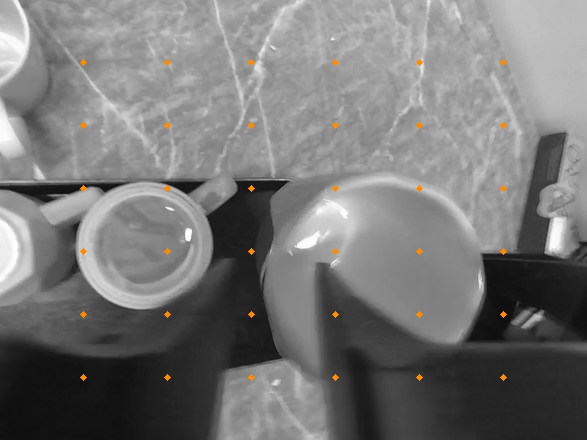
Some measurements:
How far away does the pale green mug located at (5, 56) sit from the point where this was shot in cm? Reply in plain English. Roughly 31.9 centimetres from the viewpoint.
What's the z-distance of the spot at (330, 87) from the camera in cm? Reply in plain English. About 44.3 centimetres from the camera.
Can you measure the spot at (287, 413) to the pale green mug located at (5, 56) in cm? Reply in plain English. Looks like 42.4 centimetres.
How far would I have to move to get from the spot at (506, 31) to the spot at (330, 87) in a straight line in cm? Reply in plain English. roughly 32.7 centimetres
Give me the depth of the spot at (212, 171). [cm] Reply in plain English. The depth is 38.7 centimetres.
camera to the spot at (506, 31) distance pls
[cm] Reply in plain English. Roughly 57.0 centimetres.
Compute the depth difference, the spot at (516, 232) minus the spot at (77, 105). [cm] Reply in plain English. 21.7 centimetres farther.
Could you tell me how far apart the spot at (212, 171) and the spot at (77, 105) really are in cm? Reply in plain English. It's about 13.2 centimetres.
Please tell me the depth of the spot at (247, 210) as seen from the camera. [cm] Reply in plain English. About 39.6 centimetres.
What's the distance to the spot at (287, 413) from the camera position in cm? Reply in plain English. Somewhere near 41.0 centimetres.
